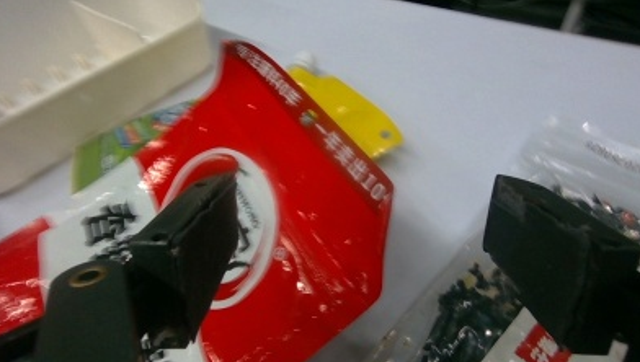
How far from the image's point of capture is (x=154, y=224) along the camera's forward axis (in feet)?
0.236

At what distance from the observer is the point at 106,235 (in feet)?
0.612

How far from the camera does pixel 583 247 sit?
0.064 m

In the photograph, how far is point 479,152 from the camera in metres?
0.227

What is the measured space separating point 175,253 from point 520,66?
0.308 m

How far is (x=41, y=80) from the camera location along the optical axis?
1.134 feet

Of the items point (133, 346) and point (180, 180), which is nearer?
point (133, 346)

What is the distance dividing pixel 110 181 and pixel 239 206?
0.315 feet

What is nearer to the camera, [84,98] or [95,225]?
[95,225]

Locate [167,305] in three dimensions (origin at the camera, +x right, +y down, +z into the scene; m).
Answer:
(-0.029, 0.024, 0.068)

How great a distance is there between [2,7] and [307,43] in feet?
0.867

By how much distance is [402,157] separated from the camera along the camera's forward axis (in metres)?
0.233

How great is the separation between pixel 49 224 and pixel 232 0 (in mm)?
369

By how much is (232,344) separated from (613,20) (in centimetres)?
192.4

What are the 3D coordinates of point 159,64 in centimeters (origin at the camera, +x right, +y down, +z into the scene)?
(-13.3, -9.6, 29.3)

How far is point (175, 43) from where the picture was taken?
295mm

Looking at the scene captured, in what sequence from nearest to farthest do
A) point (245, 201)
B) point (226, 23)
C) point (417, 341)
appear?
point (417, 341), point (245, 201), point (226, 23)

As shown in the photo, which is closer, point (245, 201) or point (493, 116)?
point (245, 201)

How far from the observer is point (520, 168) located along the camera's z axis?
0.702ft

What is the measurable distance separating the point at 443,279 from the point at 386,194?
51mm

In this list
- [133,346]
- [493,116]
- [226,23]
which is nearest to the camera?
[133,346]

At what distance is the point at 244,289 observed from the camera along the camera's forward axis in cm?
14.5

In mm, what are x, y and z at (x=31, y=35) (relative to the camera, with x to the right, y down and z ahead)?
(-265, -134, 327)
